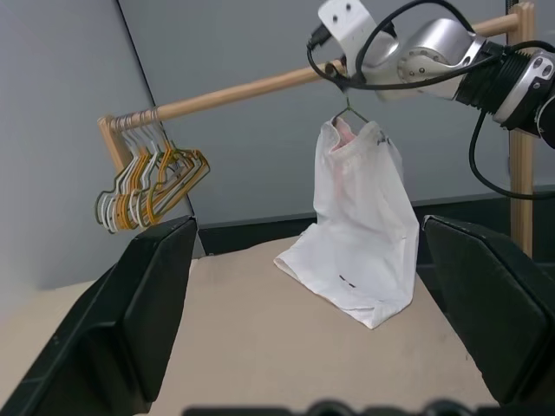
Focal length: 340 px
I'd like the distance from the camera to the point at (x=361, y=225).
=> 0.611 m
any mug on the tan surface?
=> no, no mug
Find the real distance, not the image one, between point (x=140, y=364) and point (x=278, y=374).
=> 0.363 m
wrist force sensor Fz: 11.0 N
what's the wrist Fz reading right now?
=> 11.0 N
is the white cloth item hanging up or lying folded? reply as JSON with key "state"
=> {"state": "hanging"}
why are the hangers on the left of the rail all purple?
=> They aren't purple, they're a mix of white, yellow/orange and green.
